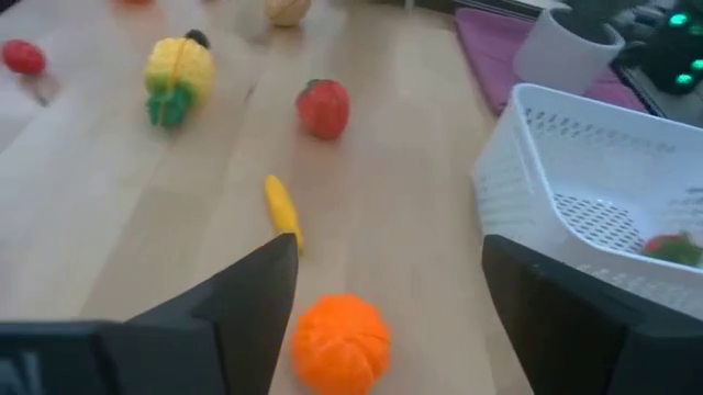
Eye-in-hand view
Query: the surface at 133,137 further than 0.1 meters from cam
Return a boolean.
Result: true
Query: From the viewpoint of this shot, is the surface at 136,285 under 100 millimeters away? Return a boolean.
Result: false
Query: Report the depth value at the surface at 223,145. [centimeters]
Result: 28.4 centimeters
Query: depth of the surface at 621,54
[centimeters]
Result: 52.5 centimeters
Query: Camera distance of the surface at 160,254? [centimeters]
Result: 21.9 centimeters
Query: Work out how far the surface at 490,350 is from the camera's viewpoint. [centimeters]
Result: 23.0 centimeters
